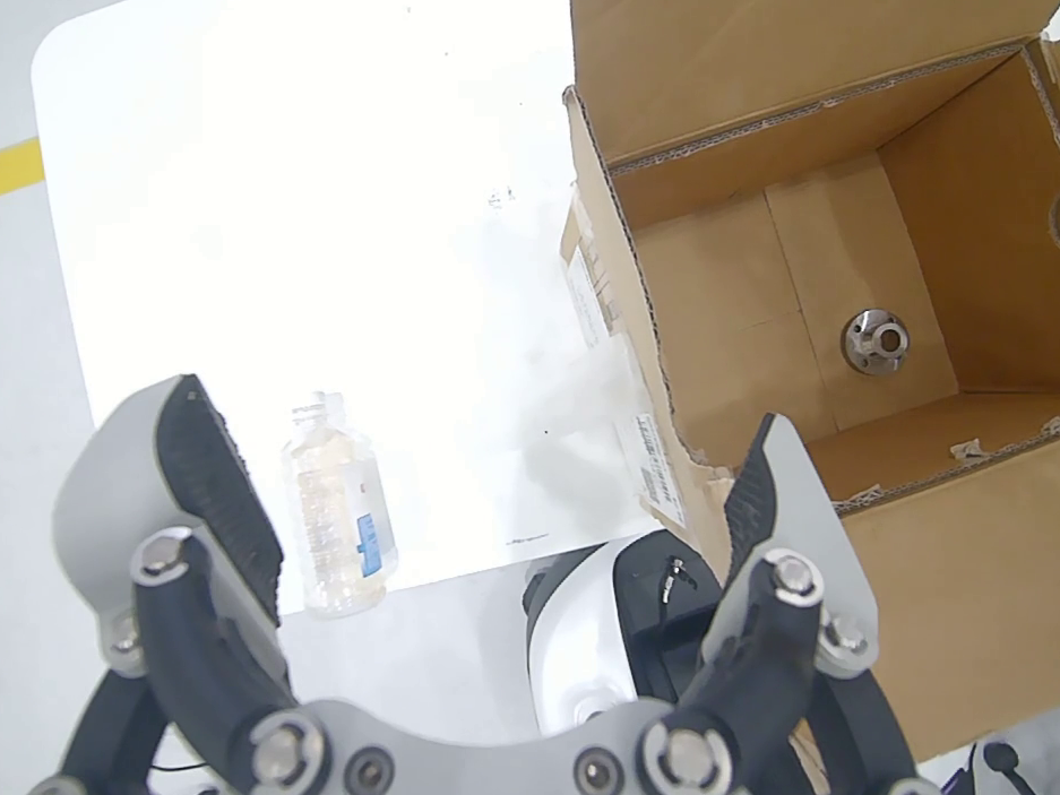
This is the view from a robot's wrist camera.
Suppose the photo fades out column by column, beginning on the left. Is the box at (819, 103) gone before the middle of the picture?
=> no
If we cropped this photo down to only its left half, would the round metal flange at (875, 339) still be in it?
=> no
